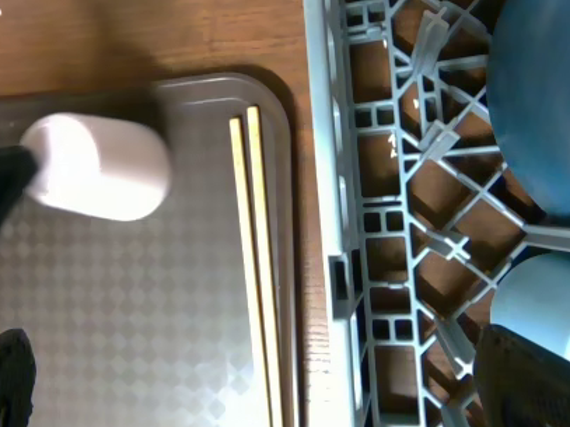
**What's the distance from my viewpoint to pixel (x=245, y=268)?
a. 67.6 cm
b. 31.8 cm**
b

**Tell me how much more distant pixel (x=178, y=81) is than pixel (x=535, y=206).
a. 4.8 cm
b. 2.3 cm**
a

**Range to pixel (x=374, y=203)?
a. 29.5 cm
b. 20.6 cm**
a

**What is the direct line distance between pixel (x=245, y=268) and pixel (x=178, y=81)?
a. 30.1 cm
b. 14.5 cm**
b

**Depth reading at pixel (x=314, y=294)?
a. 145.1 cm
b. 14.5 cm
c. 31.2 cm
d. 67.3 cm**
c

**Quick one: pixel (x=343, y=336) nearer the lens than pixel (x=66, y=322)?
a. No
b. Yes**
b

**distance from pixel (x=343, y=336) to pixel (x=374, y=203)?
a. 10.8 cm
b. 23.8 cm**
a

